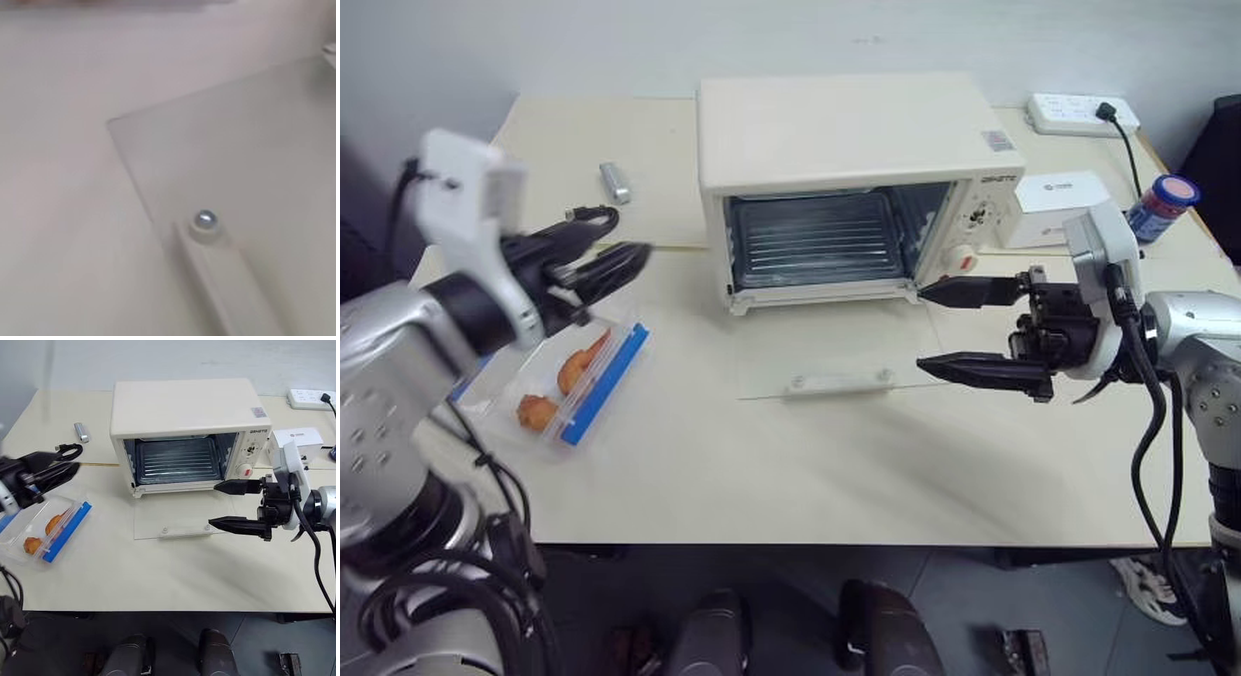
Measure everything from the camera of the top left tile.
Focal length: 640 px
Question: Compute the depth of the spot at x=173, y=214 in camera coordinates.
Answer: Approximately 30.5 centimetres

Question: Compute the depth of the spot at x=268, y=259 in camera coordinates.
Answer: Approximately 28.3 centimetres

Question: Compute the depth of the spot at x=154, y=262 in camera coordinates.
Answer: Approximately 28.8 centimetres

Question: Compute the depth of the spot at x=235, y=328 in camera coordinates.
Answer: Approximately 25.5 centimetres

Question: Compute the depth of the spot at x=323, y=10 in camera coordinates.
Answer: Approximately 40.1 centimetres

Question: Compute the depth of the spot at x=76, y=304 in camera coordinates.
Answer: Approximately 27.8 centimetres

